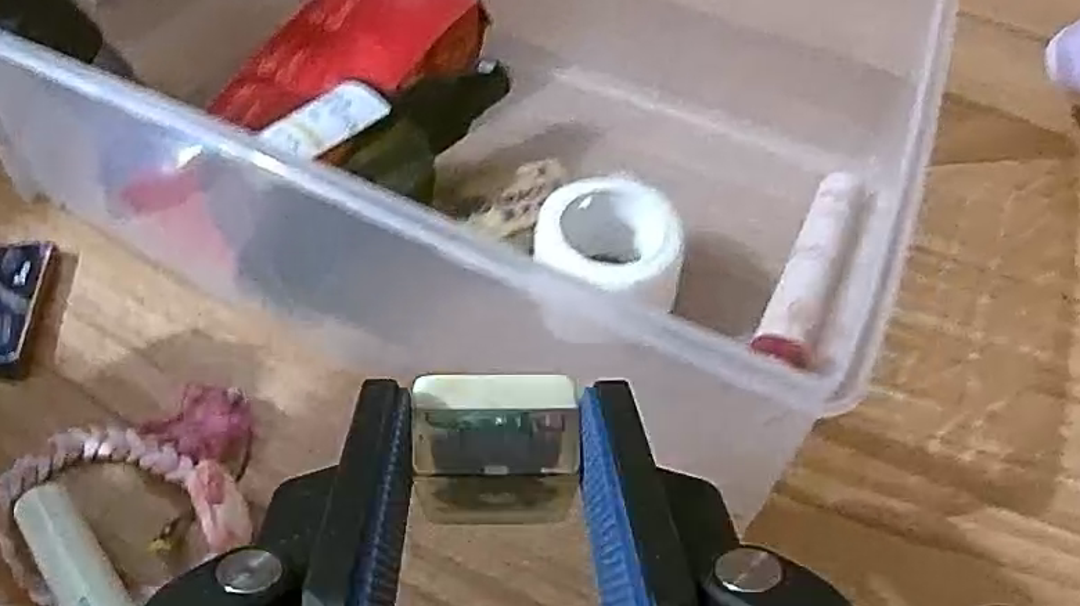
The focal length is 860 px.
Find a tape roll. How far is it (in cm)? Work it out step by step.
Location: (612, 233)
Opposite edges: (542, 209), (682, 255)
Size in pixels = √((682 - 542)² + (255 - 209)²) = 147 px
Real size ≈ 3.7 cm
Distance from the camera = focal length × real size / size in pixels = 860 × 3.7 / 147 = 21.6 cm
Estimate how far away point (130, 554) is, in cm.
17.9
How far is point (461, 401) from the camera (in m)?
0.125
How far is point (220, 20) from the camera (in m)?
0.316
